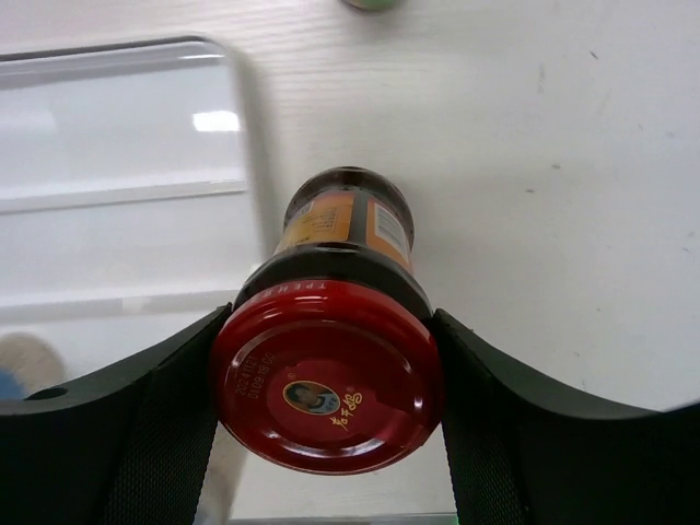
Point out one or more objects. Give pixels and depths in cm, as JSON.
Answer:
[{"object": "red-lidded jar", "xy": [328, 383], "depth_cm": 11.2}, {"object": "tray", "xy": [120, 219], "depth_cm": 29.6}]

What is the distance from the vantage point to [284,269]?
0.12m

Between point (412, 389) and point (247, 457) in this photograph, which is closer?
point (412, 389)

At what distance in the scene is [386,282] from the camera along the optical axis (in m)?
0.12

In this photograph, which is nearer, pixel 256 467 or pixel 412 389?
pixel 412 389

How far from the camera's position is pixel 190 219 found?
11.62 inches

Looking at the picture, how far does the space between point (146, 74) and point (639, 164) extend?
32.1 centimetres

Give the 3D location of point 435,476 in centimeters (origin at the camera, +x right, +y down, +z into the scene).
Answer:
(7.7, 18.7, 38.5)

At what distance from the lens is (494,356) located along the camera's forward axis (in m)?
0.10

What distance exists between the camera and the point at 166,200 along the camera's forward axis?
29.0 centimetres

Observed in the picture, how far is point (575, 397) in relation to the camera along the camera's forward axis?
0.08m

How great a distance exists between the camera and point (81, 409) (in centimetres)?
6.6

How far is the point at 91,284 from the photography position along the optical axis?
315mm

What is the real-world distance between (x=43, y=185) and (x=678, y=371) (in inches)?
19.37

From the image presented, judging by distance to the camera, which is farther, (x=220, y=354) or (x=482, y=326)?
(x=482, y=326)

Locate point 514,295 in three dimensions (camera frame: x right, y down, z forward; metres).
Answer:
(0.122, 0.020, 0.317)

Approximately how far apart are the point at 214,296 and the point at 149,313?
2.15 inches

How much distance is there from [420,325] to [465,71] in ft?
0.69
